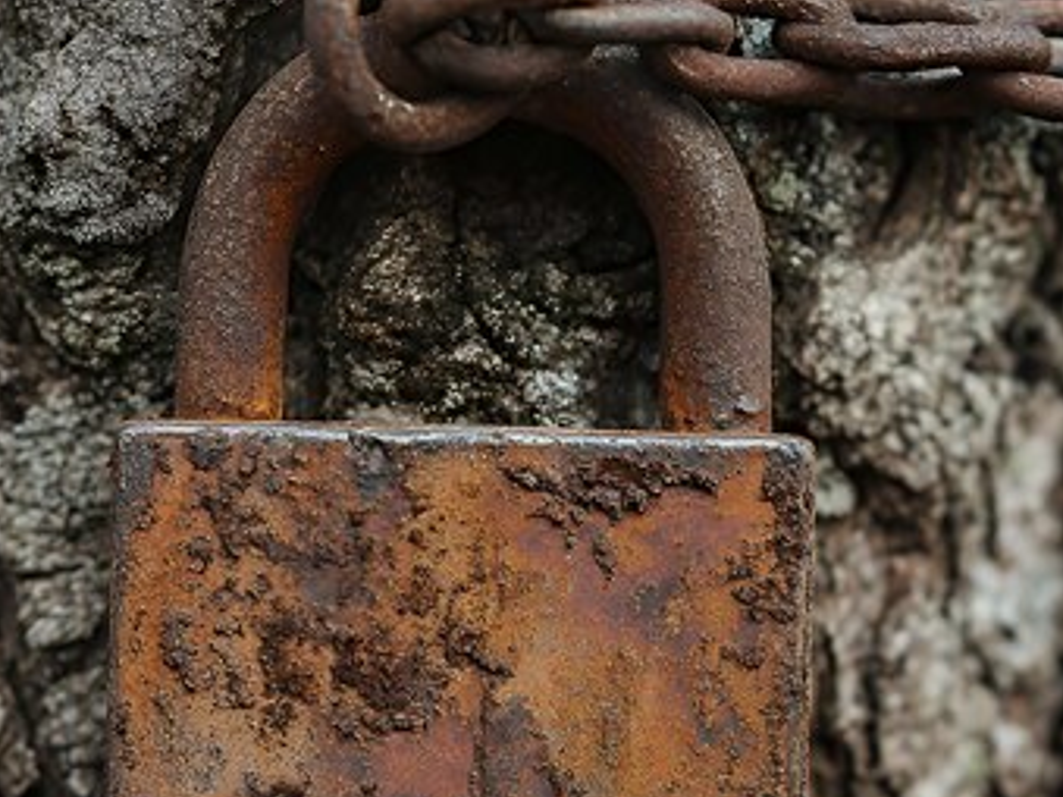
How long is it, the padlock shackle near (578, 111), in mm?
Around 43mm
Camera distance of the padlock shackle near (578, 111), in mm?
Around 239mm
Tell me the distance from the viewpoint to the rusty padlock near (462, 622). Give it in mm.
Around 238mm
